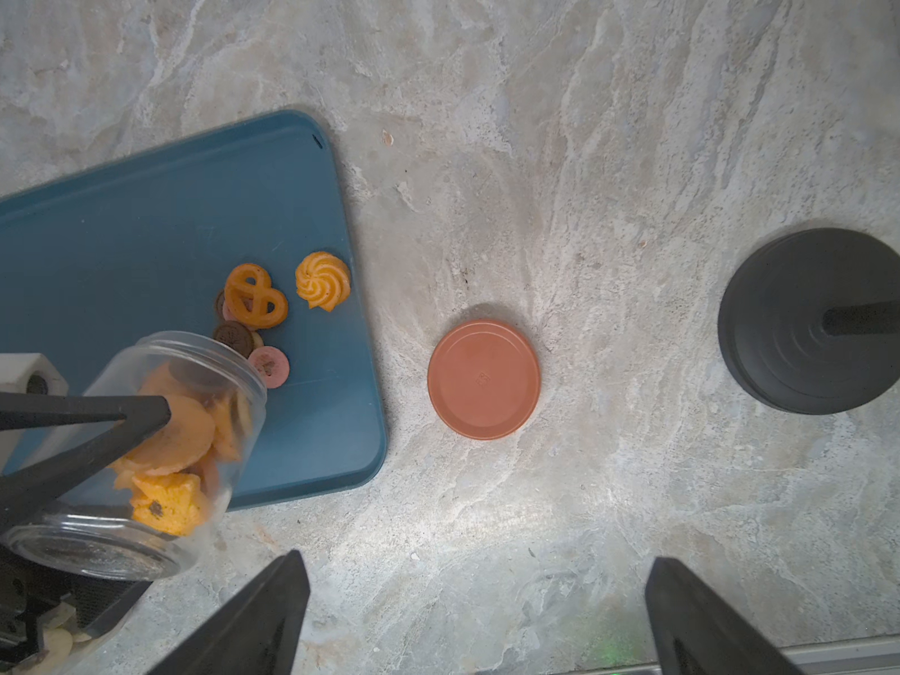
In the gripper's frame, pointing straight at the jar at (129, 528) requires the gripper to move down.
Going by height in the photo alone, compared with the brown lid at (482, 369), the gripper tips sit lower.
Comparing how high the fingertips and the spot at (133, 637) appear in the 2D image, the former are higher.
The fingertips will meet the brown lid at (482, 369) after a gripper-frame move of 3 mm to the right, 41 mm down and 178 mm forward.
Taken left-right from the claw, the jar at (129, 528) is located 163 mm to the left.
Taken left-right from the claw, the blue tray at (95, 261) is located 320 mm to the left.
